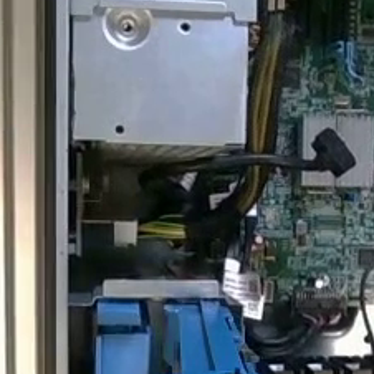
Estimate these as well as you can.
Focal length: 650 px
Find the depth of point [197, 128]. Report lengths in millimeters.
About 241 millimeters
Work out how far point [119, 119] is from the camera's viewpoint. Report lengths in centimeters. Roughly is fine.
About 24 centimeters
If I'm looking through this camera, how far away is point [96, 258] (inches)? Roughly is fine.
About 11 inches
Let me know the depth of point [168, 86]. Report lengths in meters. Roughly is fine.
About 0.24 meters
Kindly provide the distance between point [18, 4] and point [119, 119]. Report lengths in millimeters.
About 198 millimeters
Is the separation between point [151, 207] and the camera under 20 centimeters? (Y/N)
N
